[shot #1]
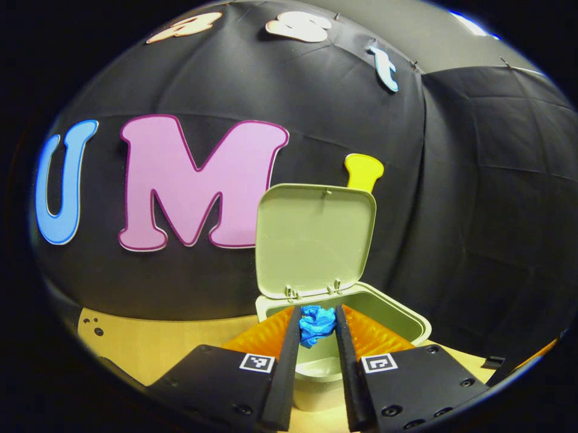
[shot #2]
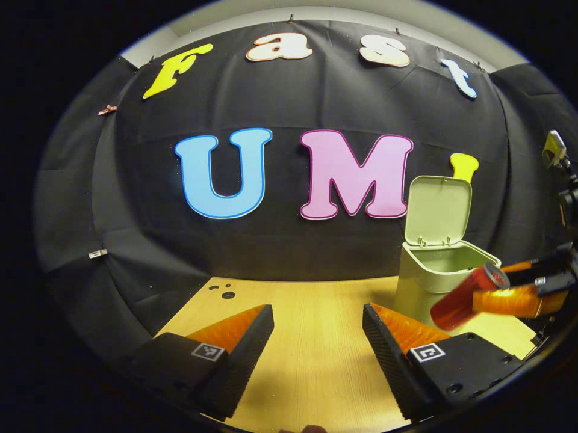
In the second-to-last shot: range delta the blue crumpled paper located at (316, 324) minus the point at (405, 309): -4.2 inches
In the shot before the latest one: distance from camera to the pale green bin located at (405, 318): 8.3 inches
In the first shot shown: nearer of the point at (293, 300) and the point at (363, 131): the point at (293, 300)
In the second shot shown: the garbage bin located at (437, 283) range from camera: 9.7 inches
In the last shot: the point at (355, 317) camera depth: 19.1 inches
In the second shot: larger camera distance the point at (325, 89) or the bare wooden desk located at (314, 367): the point at (325, 89)
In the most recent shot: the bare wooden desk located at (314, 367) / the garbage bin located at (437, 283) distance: 13.4 inches
